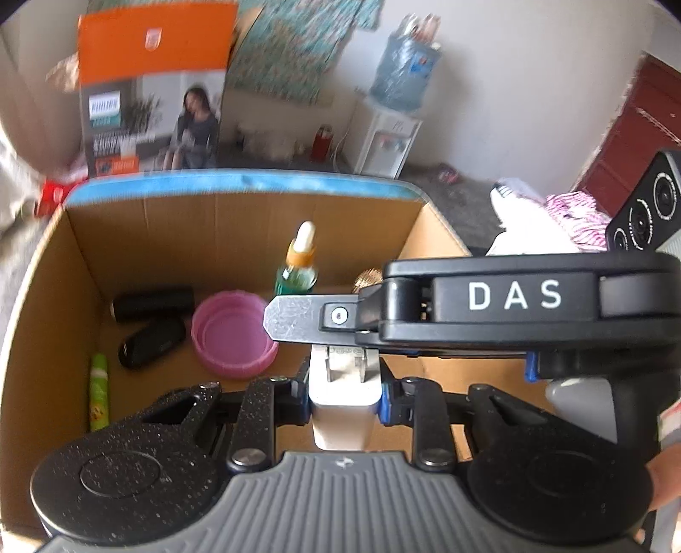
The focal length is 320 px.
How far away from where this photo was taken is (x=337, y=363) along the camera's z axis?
0.386 feet

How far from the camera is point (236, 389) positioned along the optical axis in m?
0.234

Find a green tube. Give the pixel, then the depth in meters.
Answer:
(98, 391), 0.181 meters

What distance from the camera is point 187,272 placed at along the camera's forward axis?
25.5 centimetres

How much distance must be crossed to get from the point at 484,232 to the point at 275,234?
1592mm

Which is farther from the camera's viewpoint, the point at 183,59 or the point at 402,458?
the point at 183,59

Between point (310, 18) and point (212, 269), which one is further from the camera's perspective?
point (310, 18)

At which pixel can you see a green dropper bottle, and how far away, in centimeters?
(298,272), 25.0 centimeters

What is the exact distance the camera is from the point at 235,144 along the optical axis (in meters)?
1.445

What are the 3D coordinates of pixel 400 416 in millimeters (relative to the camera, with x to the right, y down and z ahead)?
(20, 43, 101)

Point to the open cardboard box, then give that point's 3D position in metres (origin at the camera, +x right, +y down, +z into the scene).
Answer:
(213,238), at (-0.105, -0.042, 0.241)

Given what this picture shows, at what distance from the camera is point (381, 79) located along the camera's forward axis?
1281 mm

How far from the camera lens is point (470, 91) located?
1.511 metres

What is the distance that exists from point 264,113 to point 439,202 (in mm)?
1048

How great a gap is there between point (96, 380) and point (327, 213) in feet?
0.778

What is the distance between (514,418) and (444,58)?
1888mm

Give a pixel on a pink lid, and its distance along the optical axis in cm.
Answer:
(232, 336), 25.4 cm

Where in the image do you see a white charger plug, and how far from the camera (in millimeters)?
[343, 409], 109 millimeters

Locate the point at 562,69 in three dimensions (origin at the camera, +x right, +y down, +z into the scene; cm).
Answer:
(152.0, -153.6, 138.6)

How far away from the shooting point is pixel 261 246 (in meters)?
0.265

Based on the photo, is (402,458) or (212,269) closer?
(402,458)

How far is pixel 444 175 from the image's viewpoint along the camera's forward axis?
1.845 metres

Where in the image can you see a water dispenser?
(392, 141)
